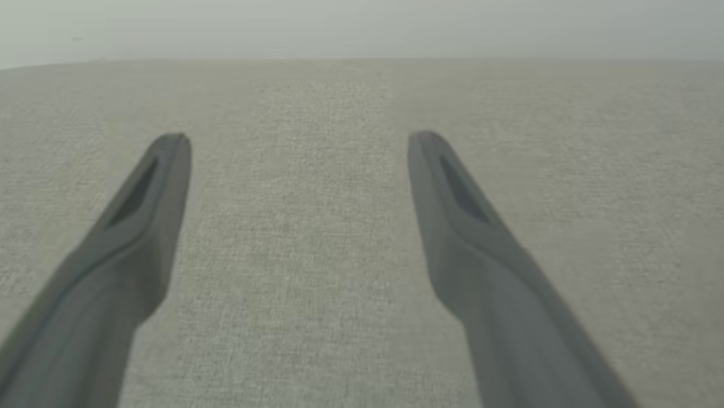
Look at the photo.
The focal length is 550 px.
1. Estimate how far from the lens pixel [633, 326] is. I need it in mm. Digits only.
234
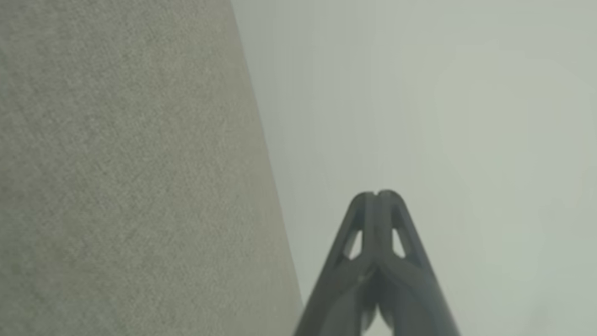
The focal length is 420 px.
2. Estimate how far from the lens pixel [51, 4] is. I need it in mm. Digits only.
186
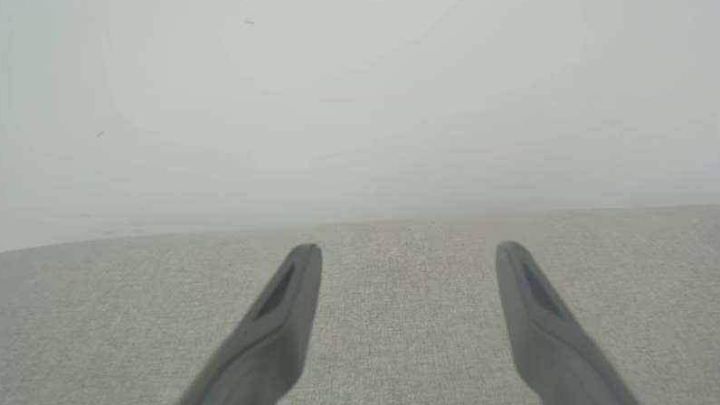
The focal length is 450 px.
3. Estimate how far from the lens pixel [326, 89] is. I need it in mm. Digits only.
558
